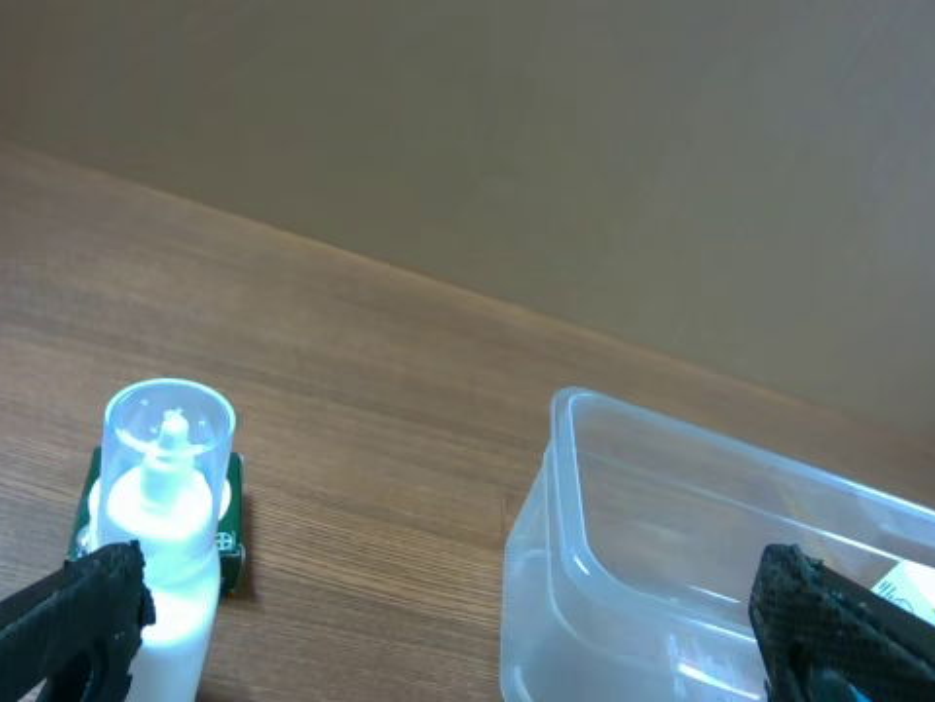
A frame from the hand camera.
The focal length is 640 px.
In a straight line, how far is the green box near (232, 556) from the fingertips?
194 mm
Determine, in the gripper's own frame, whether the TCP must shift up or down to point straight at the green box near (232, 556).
down
